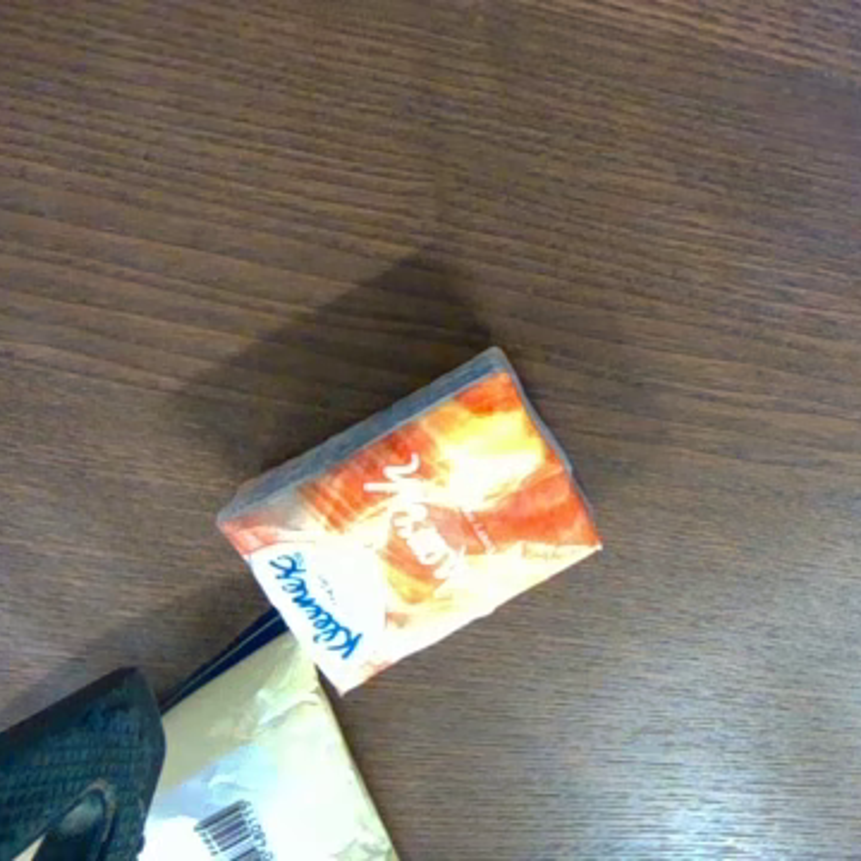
<question>find the forward offset of the packet at pixel column 426, row 515 from the fingertips along the tool axis
A rough figure will do.</question>
<answer>about 76 mm</answer>
<question>To get my fingers lined up with the packet at pixel column 426, row 515, which way and how far do I move sideways? A rough figure will do.</question>
<answer>left: 26 mm</answer>
